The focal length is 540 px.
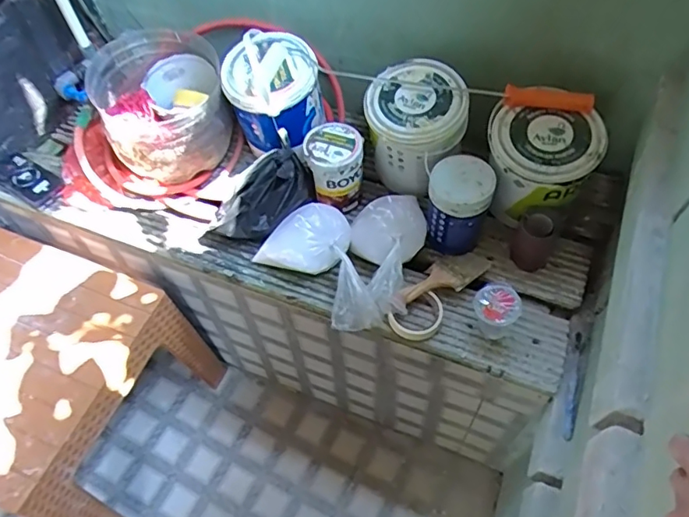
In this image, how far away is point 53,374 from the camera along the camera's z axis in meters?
1.019

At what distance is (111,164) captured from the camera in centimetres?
113.7

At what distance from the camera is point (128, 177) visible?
43.32 inches

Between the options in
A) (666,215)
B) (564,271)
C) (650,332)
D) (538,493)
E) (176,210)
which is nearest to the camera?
(650,332)

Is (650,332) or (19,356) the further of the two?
(19,356)

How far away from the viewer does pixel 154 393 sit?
146.9 cm

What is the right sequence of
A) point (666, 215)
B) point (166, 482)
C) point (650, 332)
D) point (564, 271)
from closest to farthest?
point (650, 332) → point (666, 215) → point (564, 271) → point (166, 482)

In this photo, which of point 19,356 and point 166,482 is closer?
point 19,356

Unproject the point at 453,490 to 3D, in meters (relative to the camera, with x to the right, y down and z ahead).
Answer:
(0.266, 0.569, 1.332)

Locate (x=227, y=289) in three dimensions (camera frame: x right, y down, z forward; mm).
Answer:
(-232, 61, 1077)

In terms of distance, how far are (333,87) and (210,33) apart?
291mm

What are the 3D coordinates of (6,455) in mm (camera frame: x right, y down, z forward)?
(-582, 339, 938)

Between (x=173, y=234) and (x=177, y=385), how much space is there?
0.563 meters

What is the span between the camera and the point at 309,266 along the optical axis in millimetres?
1000

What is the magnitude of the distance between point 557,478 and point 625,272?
1.102 feet

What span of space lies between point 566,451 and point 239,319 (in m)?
0.693

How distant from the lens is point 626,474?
55.6 cm

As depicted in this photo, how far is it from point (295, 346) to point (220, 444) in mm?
427

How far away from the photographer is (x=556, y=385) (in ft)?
2.921

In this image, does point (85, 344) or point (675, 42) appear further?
point (85, 344)

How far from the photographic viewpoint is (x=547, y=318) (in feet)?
3.182

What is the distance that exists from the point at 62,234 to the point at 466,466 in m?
1.071

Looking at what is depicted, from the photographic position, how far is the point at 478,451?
1288mm
